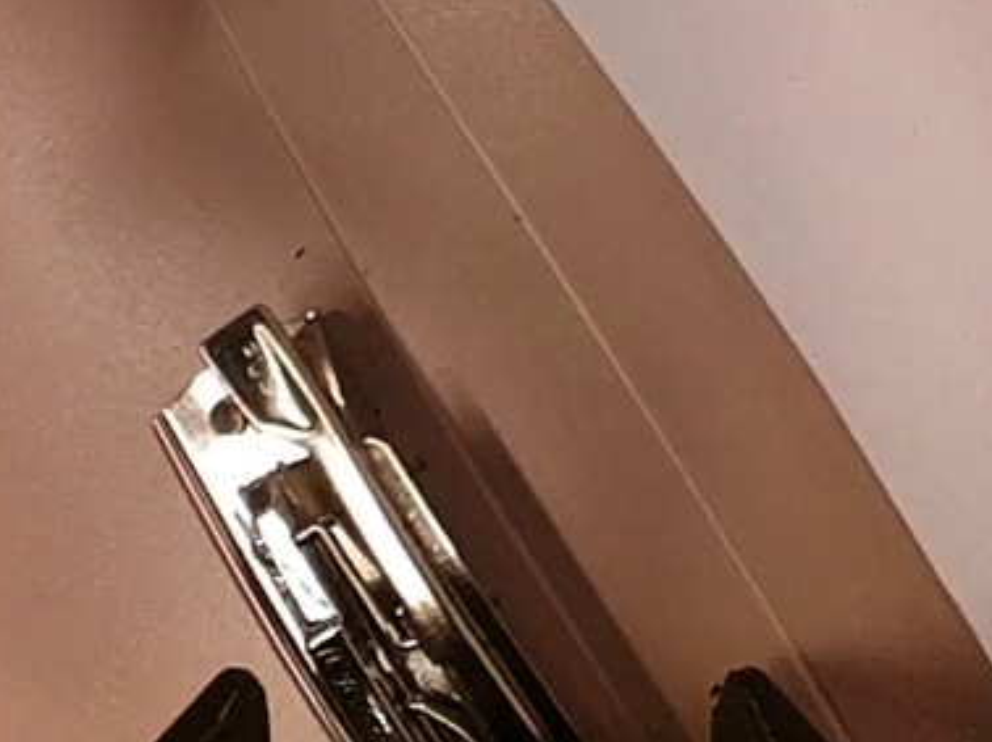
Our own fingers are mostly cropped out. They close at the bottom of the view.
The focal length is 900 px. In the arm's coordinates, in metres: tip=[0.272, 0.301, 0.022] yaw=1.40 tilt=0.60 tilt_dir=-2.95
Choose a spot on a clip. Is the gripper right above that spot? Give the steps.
Clip: at (371, 604)
Spot straight below the gripper: (496, 715)
Error right in the image ≈ -0.014 m
Error up in the image ≈ 0.013 m
Image right, in the arm's axes = (cos(yaw), sin(yaw)) = (cos(1.40), sin(1.40)) = (0.170, 0.985)
Image up, in the arm's axes = (-sin(yaw), cos(yaw)) = (-0.985, 0.170)
Move = error right · image right + error up · image up = -0.014 · (0.170, 0.985) + 0.013 · (-0.985, 0.170) = (-0.015, -0.012) m
New position = tip + move = (0.272, 0.301) + (-0.015, -0.012) = (0.257, 0.289) m
Distance to move = √((-0.015)² + (-0.012)²) = 0.019 m
Lined up (within 0.02 m)? 0.019 < 0.02, so yes
